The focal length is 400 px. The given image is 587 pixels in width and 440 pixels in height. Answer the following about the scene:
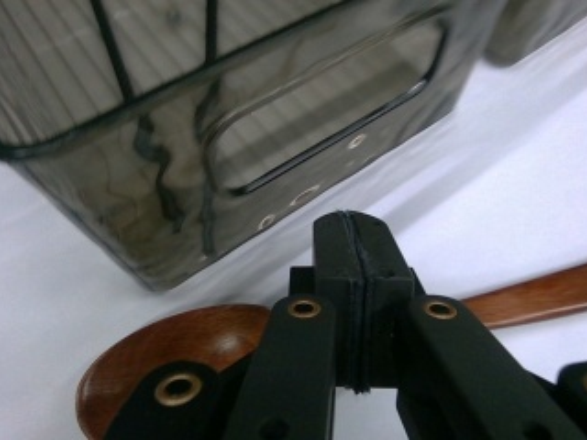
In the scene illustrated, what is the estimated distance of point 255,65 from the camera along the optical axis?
8.4 cm

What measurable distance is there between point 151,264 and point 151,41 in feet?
0.43

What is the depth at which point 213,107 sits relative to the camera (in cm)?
8.6

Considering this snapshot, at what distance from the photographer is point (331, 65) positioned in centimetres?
9.9

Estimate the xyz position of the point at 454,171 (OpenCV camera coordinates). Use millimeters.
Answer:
(65, -20, 158)

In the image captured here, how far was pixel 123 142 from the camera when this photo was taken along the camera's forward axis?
79mm

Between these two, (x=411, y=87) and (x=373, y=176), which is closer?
(x=411, y=87)

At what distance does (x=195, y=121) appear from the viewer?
0.09m

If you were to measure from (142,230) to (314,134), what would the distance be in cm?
5.6

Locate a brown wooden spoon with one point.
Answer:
[199,345]

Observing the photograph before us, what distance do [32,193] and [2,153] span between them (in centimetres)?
10.3

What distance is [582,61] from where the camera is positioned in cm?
18.5

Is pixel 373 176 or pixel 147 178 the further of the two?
pixel 373 176

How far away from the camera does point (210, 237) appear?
12.8 centimetres

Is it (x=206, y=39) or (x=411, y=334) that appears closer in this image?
(x=411, y=334)

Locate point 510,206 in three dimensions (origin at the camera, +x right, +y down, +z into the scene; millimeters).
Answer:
(84, -5, 150)

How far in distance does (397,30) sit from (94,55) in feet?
0.51

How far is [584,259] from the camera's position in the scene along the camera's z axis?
0.14 meters
